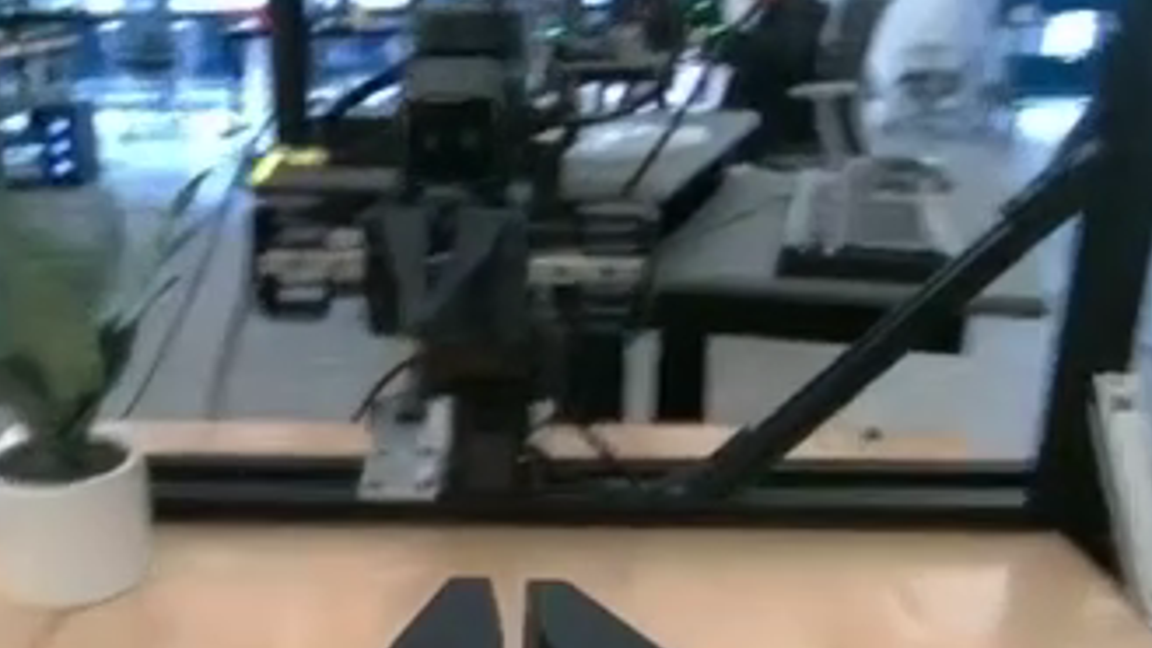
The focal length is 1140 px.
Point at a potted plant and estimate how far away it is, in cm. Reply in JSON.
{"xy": [61, 478], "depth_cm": 65.2}
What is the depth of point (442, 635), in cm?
9.2
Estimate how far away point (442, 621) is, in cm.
9.5
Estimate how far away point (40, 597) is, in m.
0.641
